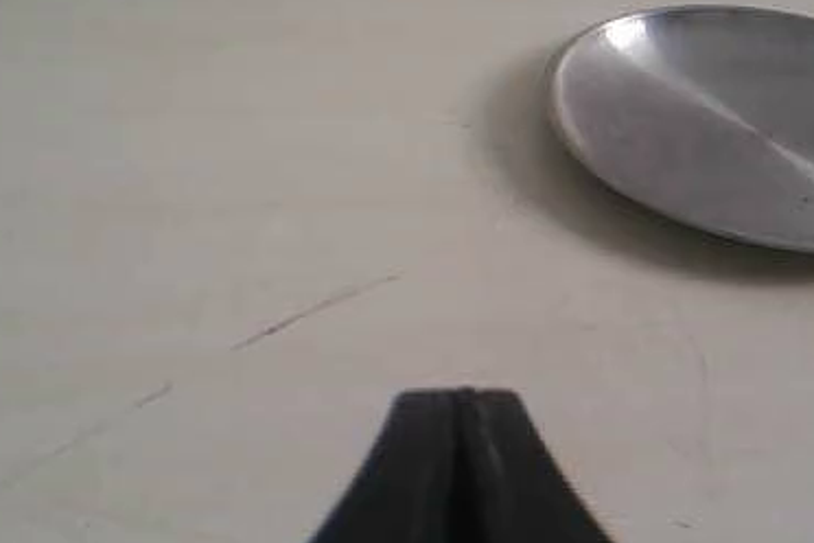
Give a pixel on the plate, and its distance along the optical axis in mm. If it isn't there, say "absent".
(775, 125), 495 millimeters
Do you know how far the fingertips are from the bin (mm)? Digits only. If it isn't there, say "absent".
absent
